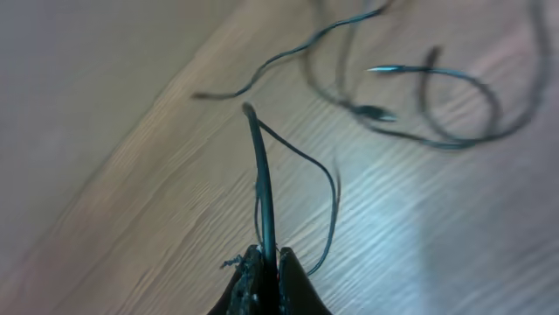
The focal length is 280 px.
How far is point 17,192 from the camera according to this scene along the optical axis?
0.530 meters

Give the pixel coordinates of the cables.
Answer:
(260,166)

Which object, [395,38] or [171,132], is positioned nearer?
[395,38]

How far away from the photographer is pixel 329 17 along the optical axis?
41.8cm

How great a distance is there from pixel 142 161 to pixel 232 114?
21.4 cm

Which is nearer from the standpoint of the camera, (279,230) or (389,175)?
(389,175)

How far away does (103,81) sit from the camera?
0.476 metres

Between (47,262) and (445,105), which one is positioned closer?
(445,105)

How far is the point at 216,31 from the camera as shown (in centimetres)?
52.0

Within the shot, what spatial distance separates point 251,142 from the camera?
0.436m

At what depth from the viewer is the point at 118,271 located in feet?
1.669

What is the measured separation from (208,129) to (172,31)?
0.178 meters

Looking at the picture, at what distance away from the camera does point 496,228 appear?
28.2 cm

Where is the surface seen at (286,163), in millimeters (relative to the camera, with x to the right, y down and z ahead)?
(13, 10, 401)

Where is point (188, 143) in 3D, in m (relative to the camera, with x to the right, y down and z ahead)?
(-0.155, -0.022, 0.494)

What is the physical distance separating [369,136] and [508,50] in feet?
0.566

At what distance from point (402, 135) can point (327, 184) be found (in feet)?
0.359

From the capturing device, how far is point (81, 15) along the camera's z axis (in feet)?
1.293
